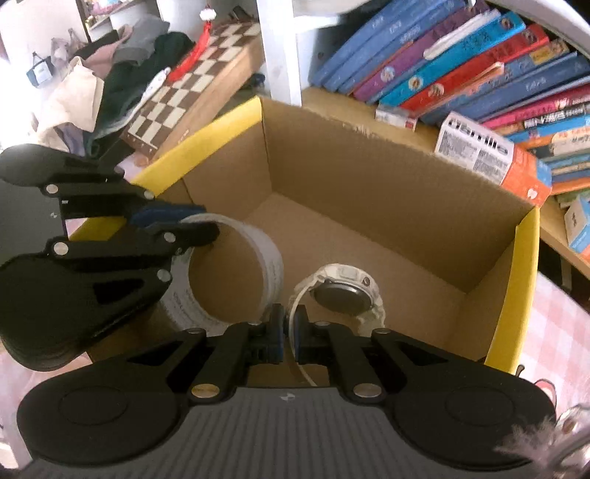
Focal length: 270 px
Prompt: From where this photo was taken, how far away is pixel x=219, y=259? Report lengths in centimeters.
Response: It's about 26 centimetres away.

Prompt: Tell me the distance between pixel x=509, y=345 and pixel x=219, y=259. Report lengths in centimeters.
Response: I get 24 centimetres.

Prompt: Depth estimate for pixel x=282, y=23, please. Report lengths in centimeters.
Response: Pixel x=282, y=23 sits about 24 centimetres away.

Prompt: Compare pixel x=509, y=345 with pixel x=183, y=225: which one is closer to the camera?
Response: The closer one is pixel x=509, y=345.

